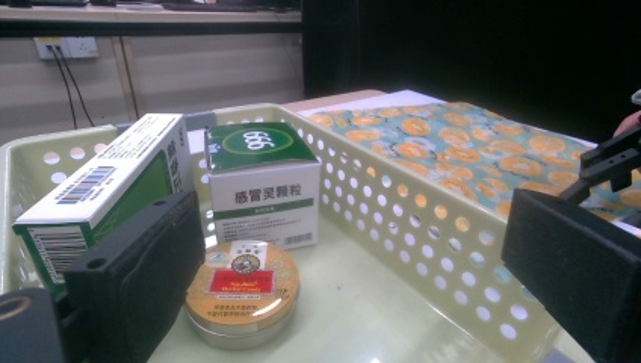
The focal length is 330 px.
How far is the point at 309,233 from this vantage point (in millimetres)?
259

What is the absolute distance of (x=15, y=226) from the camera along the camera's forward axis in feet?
0.423

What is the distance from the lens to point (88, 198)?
14.7 cm

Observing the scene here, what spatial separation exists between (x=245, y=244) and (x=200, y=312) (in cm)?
5.7

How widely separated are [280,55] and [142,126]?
1.687m

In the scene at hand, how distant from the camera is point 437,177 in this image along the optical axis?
1.242ft

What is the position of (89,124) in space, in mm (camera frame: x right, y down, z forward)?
(-926, -229, 1306)

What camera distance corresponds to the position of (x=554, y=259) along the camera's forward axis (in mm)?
75

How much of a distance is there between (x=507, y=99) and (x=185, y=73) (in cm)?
130.6

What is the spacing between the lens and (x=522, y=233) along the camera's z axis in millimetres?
86

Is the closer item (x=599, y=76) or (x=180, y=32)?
(x=599, y=76)

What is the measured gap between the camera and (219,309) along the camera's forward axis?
18.5 cm

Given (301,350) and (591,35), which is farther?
(591,35)

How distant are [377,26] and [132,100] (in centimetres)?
109.4

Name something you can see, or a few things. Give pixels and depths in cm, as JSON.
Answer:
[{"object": "round tin", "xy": [242, 291], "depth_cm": 19.6}]

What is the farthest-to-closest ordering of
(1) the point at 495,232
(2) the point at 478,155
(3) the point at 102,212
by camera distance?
(2) the point at 478,155 > (1) the point at 495,232 > (3) the point at 102,212

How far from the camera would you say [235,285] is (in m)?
0.200

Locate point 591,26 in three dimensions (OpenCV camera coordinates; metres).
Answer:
(0.597, -0.342, 0.718)
